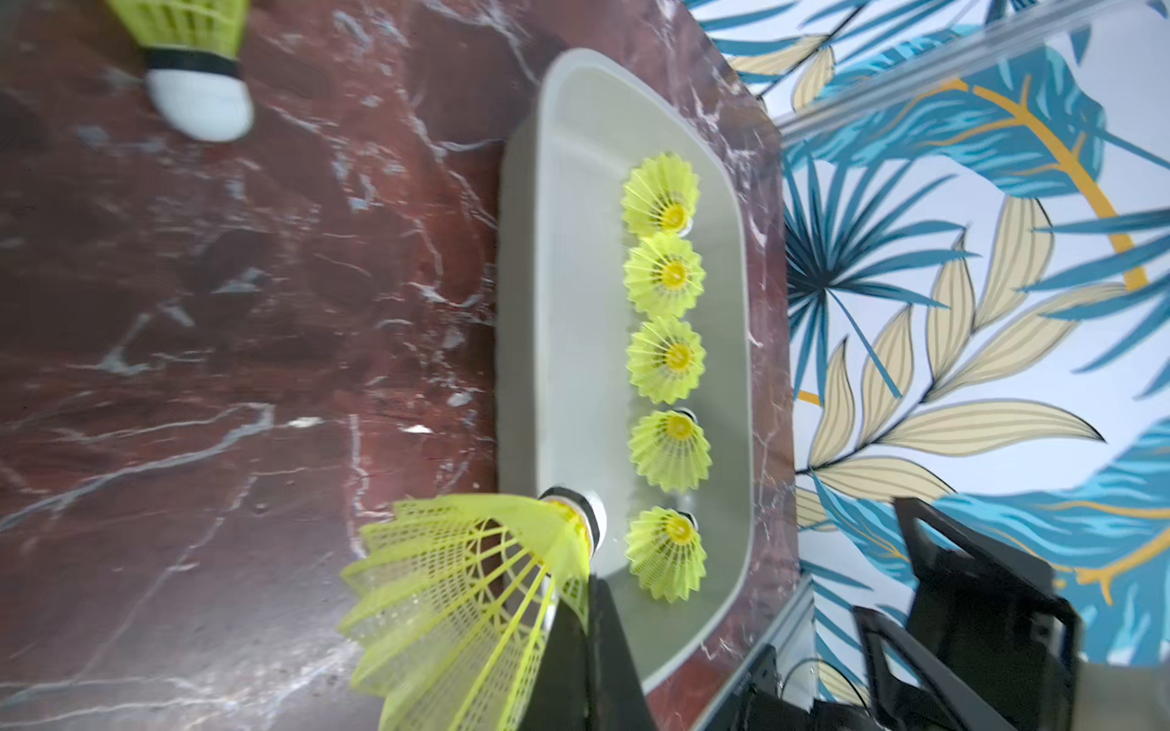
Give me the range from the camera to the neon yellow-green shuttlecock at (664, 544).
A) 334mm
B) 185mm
A
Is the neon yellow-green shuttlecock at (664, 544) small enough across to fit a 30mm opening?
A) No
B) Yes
A
